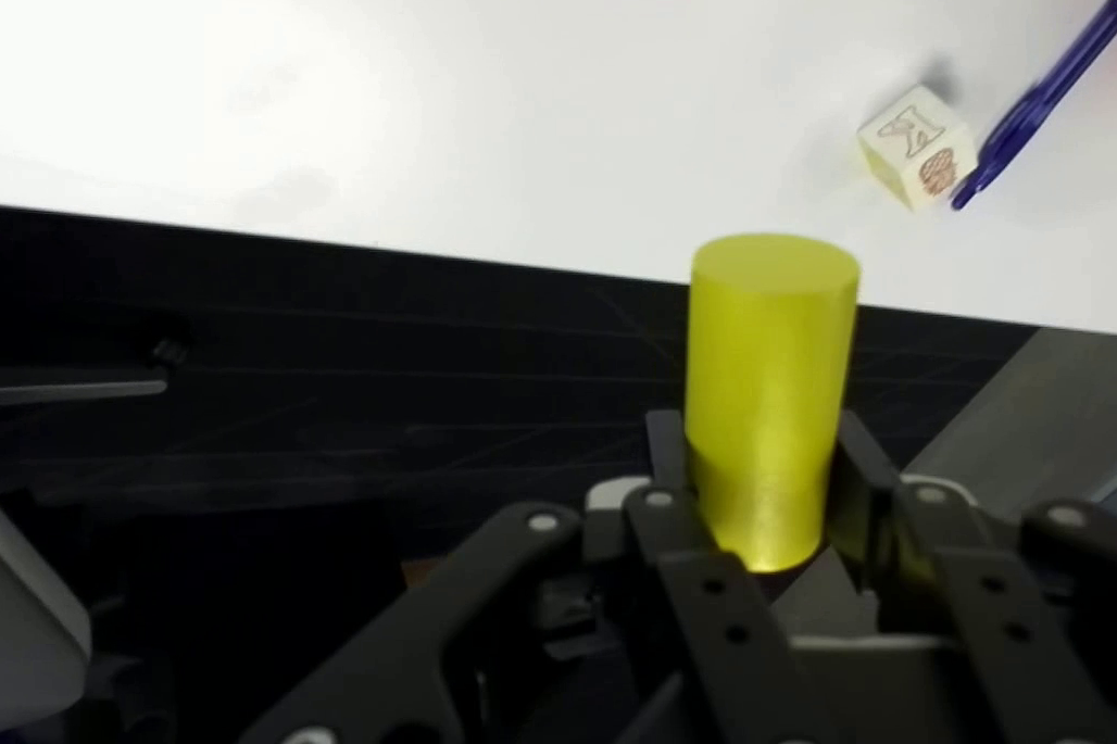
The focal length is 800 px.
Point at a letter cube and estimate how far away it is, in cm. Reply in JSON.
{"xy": [918, 146], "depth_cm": 31.0}
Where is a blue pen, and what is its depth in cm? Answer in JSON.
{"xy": [1051, 88], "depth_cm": 33.9}
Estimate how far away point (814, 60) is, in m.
0.288
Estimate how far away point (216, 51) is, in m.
0.207
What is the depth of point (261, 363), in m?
1.359
